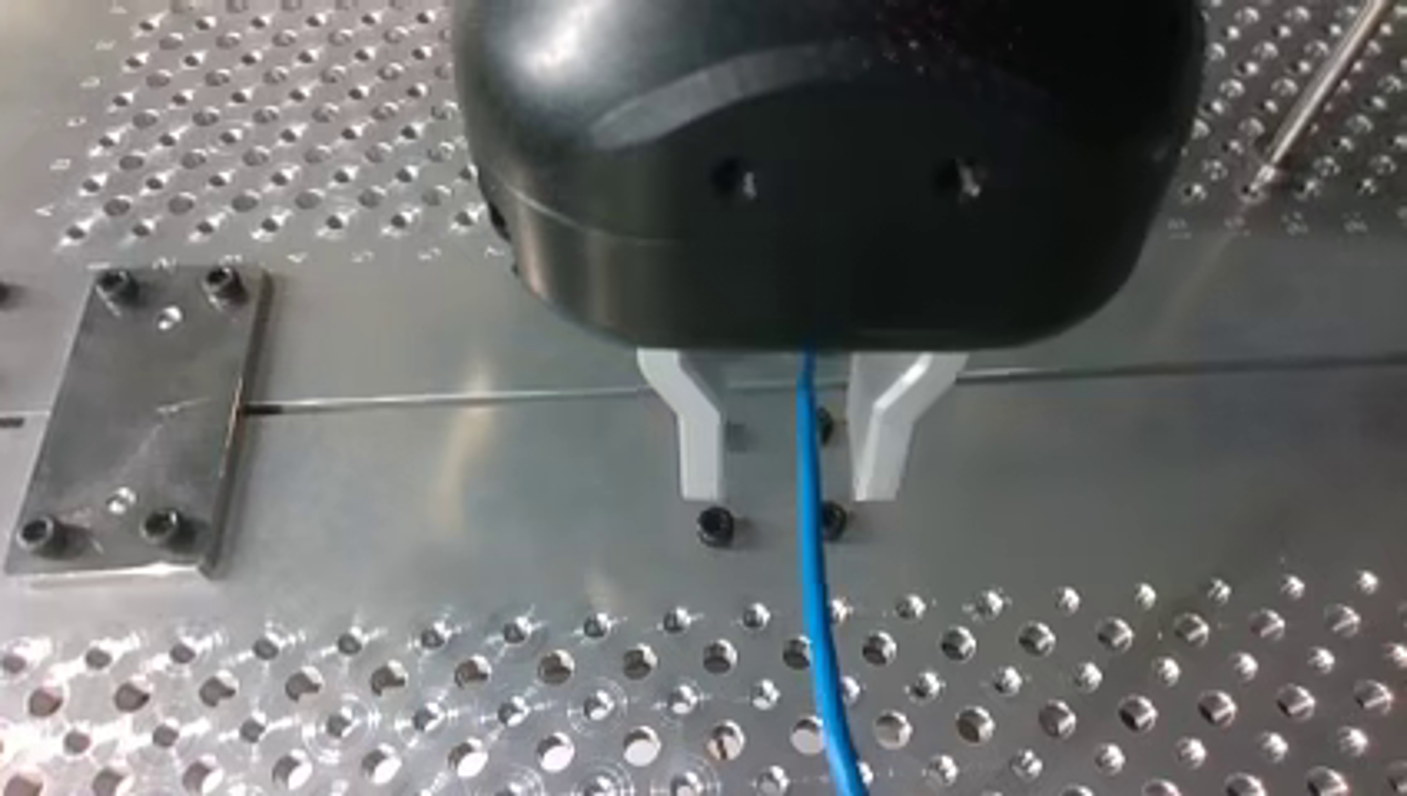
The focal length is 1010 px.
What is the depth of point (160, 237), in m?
0.317
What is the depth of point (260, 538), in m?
0.264
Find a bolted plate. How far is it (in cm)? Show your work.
Pixel: (124, 502)
Opposite edges: (55, 407), (235, 440)
Span in the image = √((235 - 55)² + (440 - 407)²) = 183 px
Real span ≈ 5.1 cm
Distance = focal length × real span / span in the image = 1010 × 5.1 / 183 = 28.1 cm
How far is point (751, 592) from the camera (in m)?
0.259
